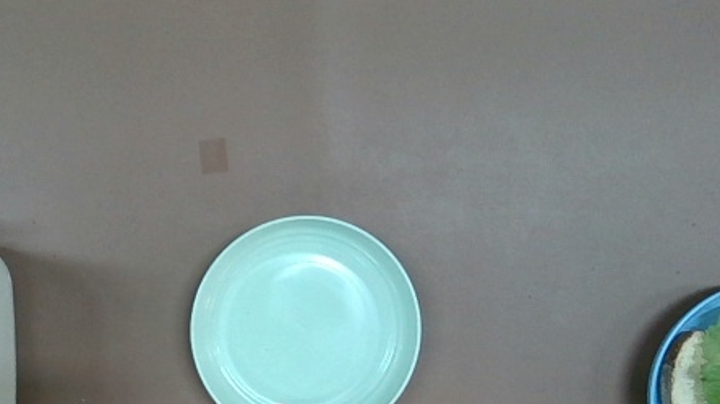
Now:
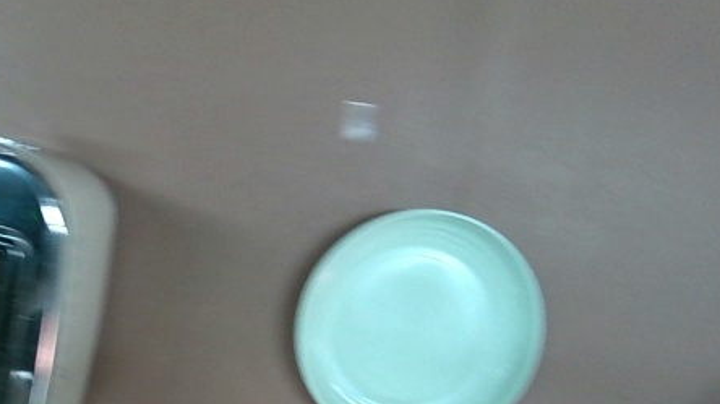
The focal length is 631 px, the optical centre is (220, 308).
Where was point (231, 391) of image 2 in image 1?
out of view
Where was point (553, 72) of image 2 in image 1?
[376, 77]
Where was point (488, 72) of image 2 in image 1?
[318, 89]
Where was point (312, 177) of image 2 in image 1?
[182, 212]
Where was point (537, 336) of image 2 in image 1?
[418, 313]
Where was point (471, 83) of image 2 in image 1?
[304, 102]
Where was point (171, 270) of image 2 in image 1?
[75, 318]
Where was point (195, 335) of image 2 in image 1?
[108, 372]
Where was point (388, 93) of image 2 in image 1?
[233, 126]
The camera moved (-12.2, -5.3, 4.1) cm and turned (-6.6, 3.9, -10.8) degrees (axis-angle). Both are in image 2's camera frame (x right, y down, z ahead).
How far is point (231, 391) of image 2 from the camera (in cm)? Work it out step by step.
Match in image 1: out of view, so can't triangulate
Depth ≈ 53.4 cm
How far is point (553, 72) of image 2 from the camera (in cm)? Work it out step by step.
Match in image 1: (376, 77)
Lens distortion: small
Without the rotation = (376, 77) rotated by (6.6, -3.9, 10.8) degrees = (386, 27)
Disparity in x = 386 - 553 = -167 px
Pixels from centre = 386 - 220 = 166 px
Depth = (focal length · move right - pixels from centre · move ahead) / disparity = (631 · (-12.2) - 166 · 4.1) / (-167) = (-7698.2 - 680.6) / (-167) = -8378.8 / (-167) = 50.2 cm
